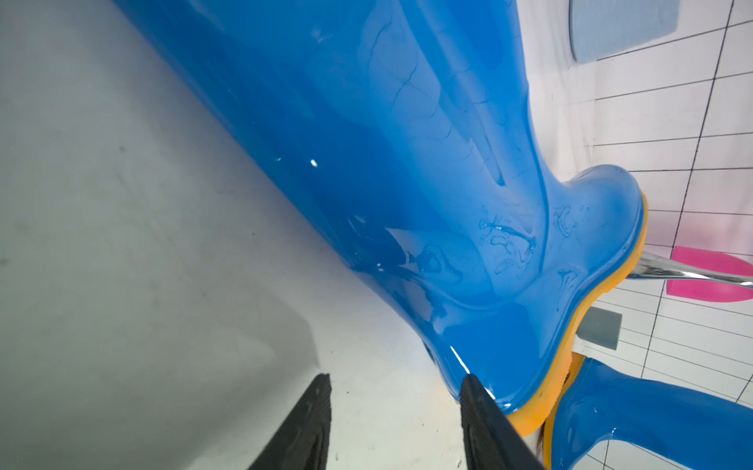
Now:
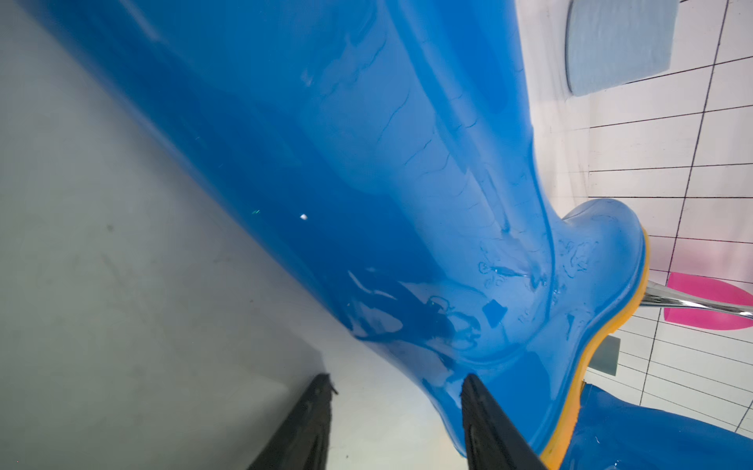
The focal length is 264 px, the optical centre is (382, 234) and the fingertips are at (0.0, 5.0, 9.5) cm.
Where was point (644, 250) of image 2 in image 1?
[641, 214]
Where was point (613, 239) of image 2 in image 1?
[610, 202]
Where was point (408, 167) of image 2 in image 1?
[404, 114]
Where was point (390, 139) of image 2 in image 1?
[387, 87]
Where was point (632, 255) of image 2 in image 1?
[629, 218]
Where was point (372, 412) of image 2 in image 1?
[370, 354]
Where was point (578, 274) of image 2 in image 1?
[573, 233]
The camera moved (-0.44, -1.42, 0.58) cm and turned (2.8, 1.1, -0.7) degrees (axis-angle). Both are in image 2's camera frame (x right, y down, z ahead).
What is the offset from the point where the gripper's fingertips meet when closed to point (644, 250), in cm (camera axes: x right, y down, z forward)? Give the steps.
Match in image 1: (641, 214)
Lens distortion: small, but non-square pixels can throw off triangulation
Depth ≈ 21.2 cm
Right of the camera = (x - centre x) · depth / focal length = (644 - 382) · 21.2 / 264 = 21.0 cm
Down from the camera = (y - centre y) · depth / focal length = (250 - 234) · 21.2 / 264 = 1.3 cm
From the fingertips = (right, down, depth) - fingertips = (21.0, 1.3, 21.2) - (0.0, 5.0, 9.5) = (21.0, -3.7, 11.7) cm
Between the fingers? no
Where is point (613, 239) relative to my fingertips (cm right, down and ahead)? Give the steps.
Match in image 1: (610, 202)
Lens distortion: small, but non-square pixels can throw off triangulation
Depth ≈ 20.3 cm
Right of the camera = (x - centre x) · depth / focal length = (613 - 382) · 20.3 / 264 = 17.8 cm
Down from the camera = (y - centre y) · depth / focal length = (239 - 234) · 20.3 / 264 = 0.4 cm
From the fingertips = (right, down, depth) - fingertips = (17.8, 0.4, 20.3) - (0.0, 5.0, 9.5) = (17.8, -4.6, 10.8) cm
Between the fingers? no
